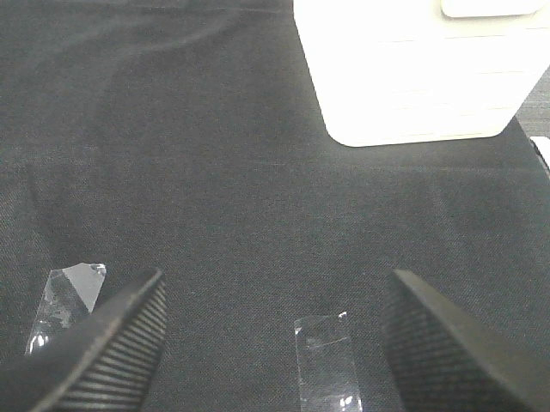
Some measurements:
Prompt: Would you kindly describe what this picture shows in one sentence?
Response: A white container sits at the top of a dark cloth-like surface with two clear, shiny strips on it, while two dark ridged gripper fingers appear blurred at the bottom.

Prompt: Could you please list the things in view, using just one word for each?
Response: Container, cloth, tape, gripper

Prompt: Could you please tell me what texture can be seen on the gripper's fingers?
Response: They have a row of parallel ridges.

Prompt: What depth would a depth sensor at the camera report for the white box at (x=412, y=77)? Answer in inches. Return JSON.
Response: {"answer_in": 16.2}

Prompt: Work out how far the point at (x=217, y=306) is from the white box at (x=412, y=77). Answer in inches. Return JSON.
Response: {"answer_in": 11.0}

